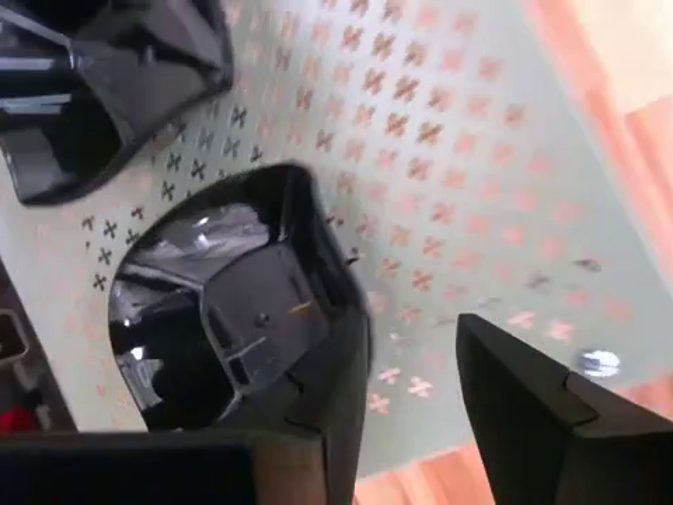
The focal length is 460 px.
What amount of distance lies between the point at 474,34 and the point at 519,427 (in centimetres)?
11.0

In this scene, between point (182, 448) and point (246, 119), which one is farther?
point (246, 119)

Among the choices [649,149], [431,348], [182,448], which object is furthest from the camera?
[649,149]

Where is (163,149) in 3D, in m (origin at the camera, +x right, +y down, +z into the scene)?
(-0.065, -0.039, 0.176)

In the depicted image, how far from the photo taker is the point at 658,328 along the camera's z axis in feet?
0.400

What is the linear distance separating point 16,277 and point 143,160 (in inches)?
3.35

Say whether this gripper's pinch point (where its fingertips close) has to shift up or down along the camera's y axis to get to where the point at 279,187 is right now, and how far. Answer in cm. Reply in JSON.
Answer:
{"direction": "up", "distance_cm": 3.9}

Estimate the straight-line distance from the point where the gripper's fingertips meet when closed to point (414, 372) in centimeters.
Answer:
4.9

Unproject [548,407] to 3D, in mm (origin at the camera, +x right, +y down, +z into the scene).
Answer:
(29, 21, 60)

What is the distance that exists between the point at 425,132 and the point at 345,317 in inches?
2.68

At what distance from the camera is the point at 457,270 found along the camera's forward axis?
0.142 m

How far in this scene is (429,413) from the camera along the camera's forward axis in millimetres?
150

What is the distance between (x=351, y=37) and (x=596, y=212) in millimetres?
92

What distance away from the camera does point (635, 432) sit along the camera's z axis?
0.043 metres

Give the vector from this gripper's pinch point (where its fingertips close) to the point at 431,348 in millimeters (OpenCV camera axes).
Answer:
(12, 13, 40)

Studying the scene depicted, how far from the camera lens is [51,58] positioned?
176mm

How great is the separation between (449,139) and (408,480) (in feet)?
0.860

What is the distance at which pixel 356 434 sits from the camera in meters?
0.087

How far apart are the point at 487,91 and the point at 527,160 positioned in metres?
0.024

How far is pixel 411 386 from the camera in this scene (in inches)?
5.97

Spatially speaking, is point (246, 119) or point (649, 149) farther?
point (649, 149)

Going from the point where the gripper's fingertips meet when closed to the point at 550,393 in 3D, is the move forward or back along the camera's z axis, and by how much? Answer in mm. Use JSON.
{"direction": "back", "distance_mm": 44}

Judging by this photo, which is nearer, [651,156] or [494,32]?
[494,32]

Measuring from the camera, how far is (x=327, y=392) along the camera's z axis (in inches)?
2.65

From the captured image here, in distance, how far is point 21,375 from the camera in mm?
427

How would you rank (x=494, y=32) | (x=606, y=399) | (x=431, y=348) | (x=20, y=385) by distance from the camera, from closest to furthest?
(x=606, y=399), (x=494, y=32), (x=431, y=348), (x=20, y=385)

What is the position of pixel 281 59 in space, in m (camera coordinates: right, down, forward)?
(-0.018, -0.065, 0.155)
